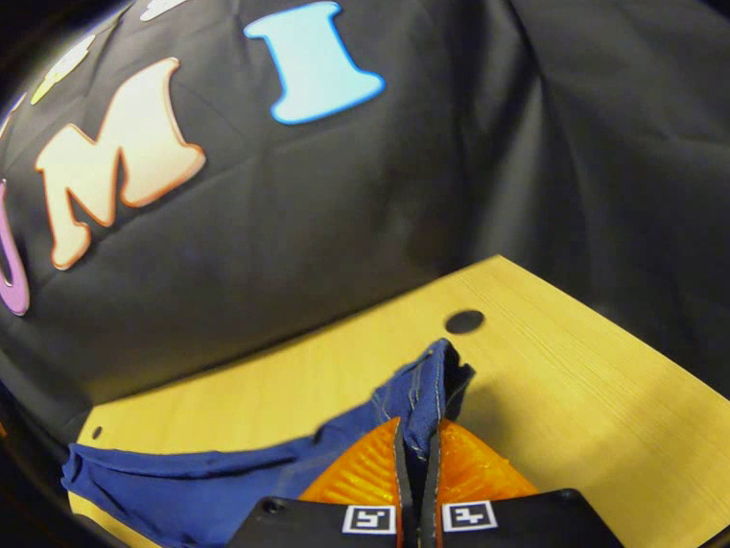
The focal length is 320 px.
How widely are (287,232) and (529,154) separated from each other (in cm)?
45.3

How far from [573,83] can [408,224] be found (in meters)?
0.49

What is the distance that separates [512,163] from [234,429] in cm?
65.8

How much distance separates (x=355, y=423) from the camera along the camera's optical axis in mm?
269

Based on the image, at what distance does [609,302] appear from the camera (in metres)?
0.54

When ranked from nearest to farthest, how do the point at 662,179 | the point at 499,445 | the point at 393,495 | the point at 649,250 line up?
the point at 393,495
the point at 499,445
the point at 662,179
the point at 649,250

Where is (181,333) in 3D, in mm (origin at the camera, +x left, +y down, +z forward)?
(327, 110, 460)

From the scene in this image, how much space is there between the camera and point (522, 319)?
34.9cm

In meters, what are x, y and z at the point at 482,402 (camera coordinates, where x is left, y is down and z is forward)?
(-0.108, 0.140, 0.254)

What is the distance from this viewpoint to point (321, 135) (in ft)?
1.29

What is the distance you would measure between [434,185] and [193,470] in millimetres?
561

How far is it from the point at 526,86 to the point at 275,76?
0.46 metres

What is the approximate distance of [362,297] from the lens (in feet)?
1.65

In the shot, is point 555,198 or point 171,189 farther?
point 555,198

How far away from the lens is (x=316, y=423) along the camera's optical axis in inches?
12.23

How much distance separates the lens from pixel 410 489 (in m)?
0.07

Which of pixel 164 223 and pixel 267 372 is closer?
pixel 164 223

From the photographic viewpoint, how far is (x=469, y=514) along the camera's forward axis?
0.05m

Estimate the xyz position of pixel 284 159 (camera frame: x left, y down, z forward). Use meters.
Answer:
(0.118, -0.180, 0.395)

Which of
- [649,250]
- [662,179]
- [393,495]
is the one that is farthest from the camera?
[649,250]

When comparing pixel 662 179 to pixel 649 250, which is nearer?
pixel 662 179

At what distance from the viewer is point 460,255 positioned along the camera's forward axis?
1.696 feet

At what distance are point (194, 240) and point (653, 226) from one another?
0.81 m
